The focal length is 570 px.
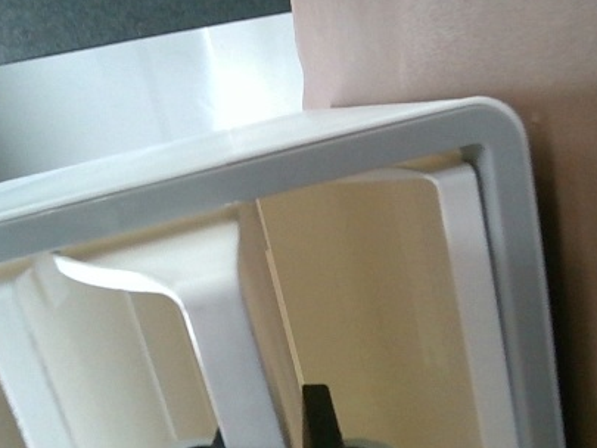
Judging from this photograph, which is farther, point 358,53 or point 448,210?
point 358,53

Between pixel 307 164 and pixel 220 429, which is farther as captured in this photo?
pixel 307 164

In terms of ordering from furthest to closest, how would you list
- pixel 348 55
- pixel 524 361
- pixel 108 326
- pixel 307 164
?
1. pixel 348 55
2. pixel 108 326
3. pixel 524 361
4. pixel 307 164

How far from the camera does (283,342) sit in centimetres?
16.9

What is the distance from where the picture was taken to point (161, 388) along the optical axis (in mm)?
258

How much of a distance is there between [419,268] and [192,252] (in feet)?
0.299

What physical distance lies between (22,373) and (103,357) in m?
0.050

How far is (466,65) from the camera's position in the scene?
0.680 ft

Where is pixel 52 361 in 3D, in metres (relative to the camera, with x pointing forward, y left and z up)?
(0.167, 0.071, -0.040)

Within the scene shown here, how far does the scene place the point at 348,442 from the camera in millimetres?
129

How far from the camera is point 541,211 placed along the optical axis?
177 millimetres

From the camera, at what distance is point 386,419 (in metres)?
0.259

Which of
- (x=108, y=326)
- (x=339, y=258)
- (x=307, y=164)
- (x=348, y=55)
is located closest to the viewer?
(x=307, y=164)

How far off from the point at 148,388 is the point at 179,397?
0.076 feet

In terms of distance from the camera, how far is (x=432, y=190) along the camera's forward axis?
172mm

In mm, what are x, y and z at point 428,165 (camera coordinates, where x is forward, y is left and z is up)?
(169, -39, 17)

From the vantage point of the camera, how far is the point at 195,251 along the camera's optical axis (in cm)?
14.2

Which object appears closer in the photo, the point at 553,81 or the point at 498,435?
the point at 553,81

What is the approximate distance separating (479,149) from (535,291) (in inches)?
1.86

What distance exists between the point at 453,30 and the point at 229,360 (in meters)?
0.154

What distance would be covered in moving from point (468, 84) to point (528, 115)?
0.041 m

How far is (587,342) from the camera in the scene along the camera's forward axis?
0.548ft

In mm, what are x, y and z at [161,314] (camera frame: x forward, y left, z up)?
(264, 63, -42)
